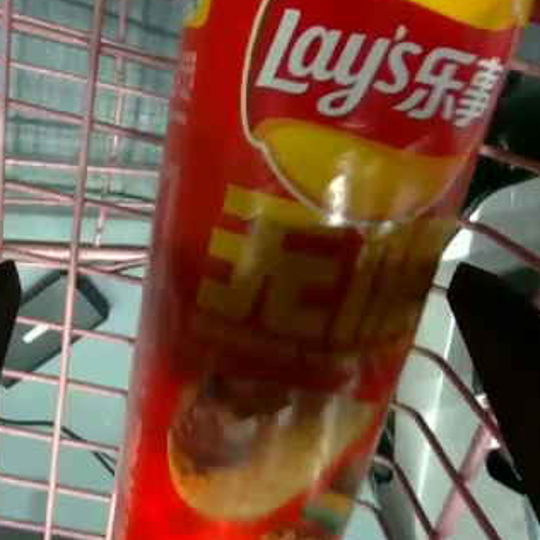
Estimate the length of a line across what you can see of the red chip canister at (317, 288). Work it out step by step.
Physical size ≈ 5.8 cm
Opposite edges: (150, 262), (423, 305)
Size in the image = √((423 − 150)² + (305 − 262)²) = 276 px
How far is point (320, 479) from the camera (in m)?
0.12
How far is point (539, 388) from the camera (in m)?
0.10
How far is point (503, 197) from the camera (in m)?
0.56
